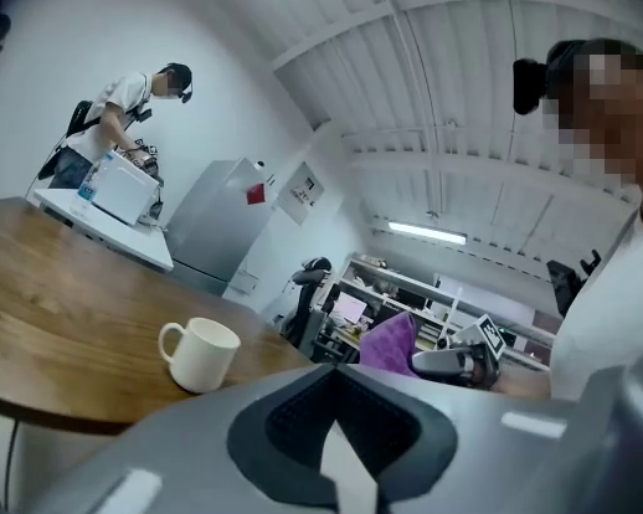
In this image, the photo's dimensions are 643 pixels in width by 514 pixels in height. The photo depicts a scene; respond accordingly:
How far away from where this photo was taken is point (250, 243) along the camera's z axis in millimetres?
1635

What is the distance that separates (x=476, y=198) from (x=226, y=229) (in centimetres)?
320.3

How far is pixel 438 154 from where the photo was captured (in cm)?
198.0

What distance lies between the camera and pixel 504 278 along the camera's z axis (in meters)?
2.75

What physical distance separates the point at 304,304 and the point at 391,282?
2.51 m

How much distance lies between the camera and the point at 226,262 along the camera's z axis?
150.1cm

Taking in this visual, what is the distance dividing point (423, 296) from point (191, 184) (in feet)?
12.37

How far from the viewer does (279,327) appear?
107.48 inches

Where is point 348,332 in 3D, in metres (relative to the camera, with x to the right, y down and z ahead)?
(0.339, 0.967, 2.272)

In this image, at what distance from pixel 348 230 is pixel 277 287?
1.83 metres

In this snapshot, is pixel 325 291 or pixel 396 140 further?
pixel 396 140

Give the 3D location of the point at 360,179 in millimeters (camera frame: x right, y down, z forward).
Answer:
(720, -1470, 3365)

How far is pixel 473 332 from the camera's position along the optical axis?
0.750 ft

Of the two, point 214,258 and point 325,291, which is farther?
point 325,291

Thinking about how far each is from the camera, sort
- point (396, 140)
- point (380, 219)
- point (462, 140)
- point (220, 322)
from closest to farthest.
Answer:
1. point (220, 322)
2. point (462, 140)
3. point (396, 140)
4. point (380, 219)

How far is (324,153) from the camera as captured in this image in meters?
2.51

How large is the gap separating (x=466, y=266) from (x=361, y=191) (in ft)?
8.81

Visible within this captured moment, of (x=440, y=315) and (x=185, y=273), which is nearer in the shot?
(x=185, y=273)

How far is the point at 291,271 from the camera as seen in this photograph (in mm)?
2670

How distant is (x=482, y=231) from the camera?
2.68m

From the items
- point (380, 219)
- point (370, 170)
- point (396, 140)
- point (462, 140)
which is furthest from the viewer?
point (380, 219)

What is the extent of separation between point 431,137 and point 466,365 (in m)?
2.38

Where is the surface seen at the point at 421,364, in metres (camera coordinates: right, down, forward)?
(0.119, 0.128, 0.185)
